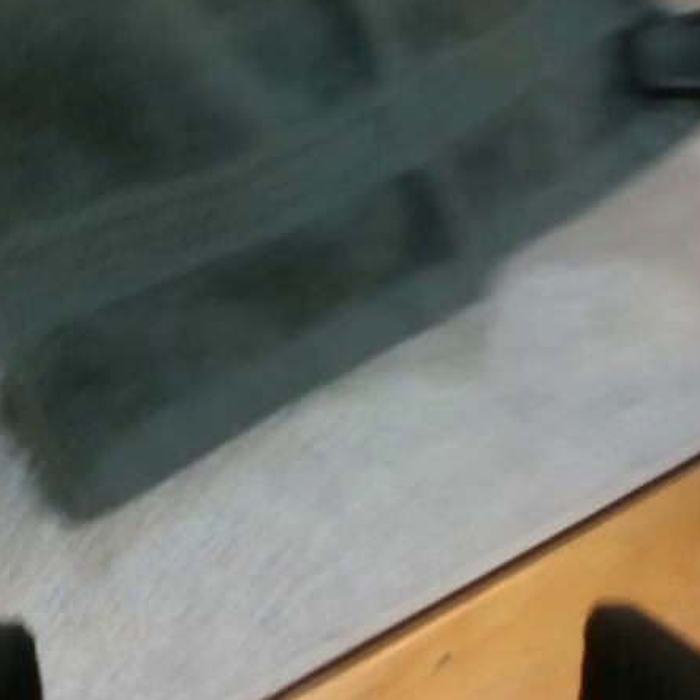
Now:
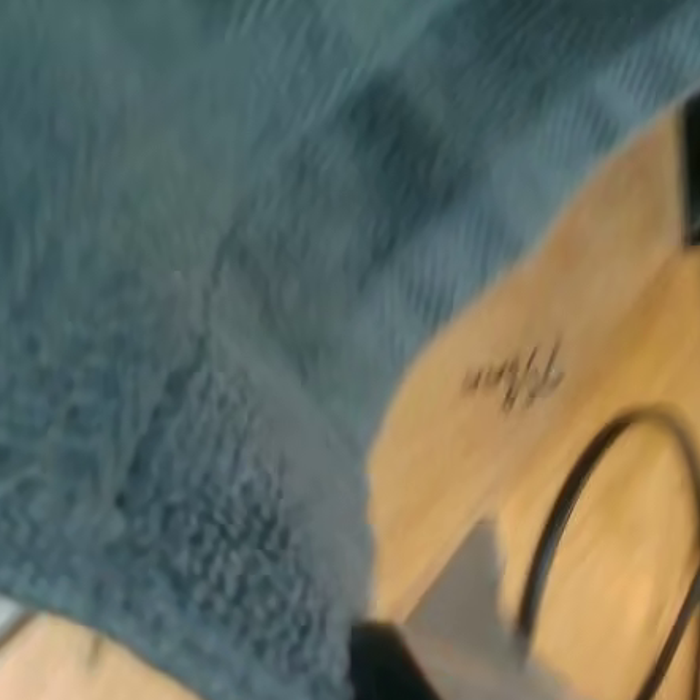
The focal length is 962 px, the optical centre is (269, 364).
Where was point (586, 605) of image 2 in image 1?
out of view
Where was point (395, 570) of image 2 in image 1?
out of view
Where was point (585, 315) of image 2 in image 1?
[699, 629]
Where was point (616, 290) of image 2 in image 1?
out of view
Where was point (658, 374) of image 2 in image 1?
out of view
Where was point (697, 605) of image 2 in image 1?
out of view
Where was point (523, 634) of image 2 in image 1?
out of view
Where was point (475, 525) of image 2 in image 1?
out of view
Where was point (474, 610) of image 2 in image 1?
out of view
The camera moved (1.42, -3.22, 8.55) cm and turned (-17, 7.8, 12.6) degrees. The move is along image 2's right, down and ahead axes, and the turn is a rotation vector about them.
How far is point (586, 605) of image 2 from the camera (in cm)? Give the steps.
Match in image 1: out of view, so can't triangulate
Depth by eye ~ 39.2 cm
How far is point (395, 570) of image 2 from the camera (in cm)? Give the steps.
Match in image 1: out of view, so can't triangulate
Depth by eye ~ 28.7 cm
